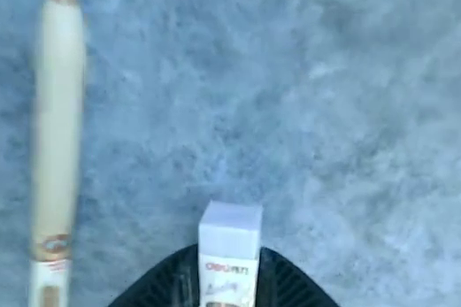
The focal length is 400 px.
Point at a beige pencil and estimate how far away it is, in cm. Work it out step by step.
Position in the image: (57, 130)
Endpoints: (31, 169), (78, 171)
Size in the image = sqrt((78 - 31)^2 + (171 - 169)^2) = 47 px
Physical size: about 1.3 cm
Distance from the camera = focal length * physical size / size in the image = 400 * 1.3 / 47 = 11.1 cm
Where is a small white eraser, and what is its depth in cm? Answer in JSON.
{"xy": [229, 236], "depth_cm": 10.8}
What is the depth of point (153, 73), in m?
0.106
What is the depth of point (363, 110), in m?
0.110
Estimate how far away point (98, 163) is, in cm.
11.8
